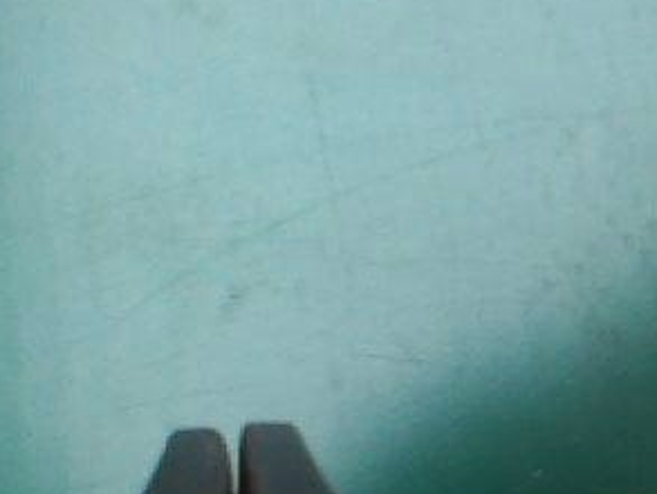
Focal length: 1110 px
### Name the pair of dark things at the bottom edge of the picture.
Gripper fingers

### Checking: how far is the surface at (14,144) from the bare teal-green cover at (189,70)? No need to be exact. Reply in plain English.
The actual distance between the surface at (14,144) and the bare teal-green cover at (189,70) is close to 2 in.

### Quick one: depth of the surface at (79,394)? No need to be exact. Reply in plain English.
The estimated depth of the surface at (79,394) from the camera is 11 in.

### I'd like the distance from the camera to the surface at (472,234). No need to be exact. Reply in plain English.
The camera sees the surface at (472,234) at a depth of 12 in.

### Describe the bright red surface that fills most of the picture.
The surface filling most of the picture is not red but teal-green, with faint scratches and scuff marks.

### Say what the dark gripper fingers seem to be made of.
Dark plastic or rubber

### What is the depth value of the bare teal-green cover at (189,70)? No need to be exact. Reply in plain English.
Measured from the camera, the bare teal-green cover at (189,70) is 12 in away.

